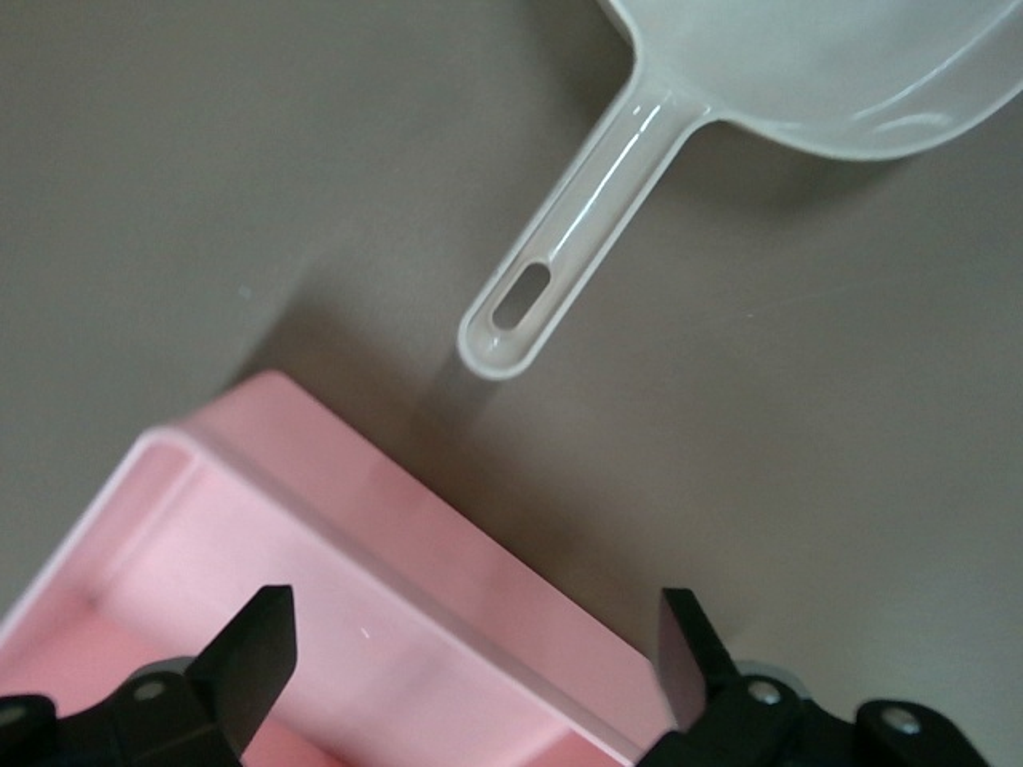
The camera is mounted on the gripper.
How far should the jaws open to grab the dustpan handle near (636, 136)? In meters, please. 0.03 m.
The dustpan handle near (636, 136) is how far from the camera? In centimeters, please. 22 cm.
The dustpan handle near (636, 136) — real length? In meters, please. 0.12 m.
